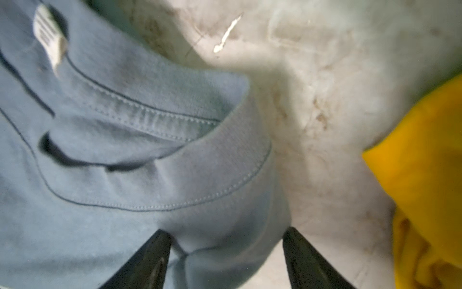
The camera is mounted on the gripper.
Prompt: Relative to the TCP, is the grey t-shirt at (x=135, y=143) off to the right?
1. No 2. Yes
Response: 1.

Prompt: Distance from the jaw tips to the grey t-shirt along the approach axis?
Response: 0.9 cm

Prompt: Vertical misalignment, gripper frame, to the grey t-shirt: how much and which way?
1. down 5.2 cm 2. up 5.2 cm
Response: 2.

